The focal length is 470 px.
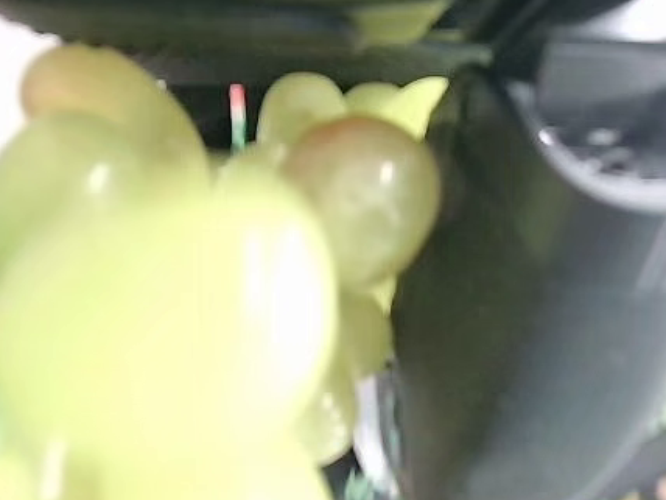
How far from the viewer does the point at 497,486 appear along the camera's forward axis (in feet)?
0.229

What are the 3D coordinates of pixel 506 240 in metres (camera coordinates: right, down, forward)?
(0.019, -0.001, 0.054)

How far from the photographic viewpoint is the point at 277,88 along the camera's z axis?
0.088m

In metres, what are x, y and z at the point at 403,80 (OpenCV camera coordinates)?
(0.013, -0.030, 0.083)

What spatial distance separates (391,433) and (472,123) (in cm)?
5.3

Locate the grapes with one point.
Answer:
[171,345]

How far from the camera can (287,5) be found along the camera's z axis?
0.166 feet

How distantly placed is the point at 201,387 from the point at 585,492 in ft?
0.192

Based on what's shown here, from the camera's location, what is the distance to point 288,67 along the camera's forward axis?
8.1 cm

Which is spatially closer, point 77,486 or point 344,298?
point 77,486

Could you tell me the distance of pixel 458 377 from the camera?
2.56 inches

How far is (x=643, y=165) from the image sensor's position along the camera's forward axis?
5.0 cm

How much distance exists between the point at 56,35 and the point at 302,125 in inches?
1.68

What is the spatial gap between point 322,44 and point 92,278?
3.8 centimetres

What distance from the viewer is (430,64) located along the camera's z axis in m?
0.067

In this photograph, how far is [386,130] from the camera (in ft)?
0.200
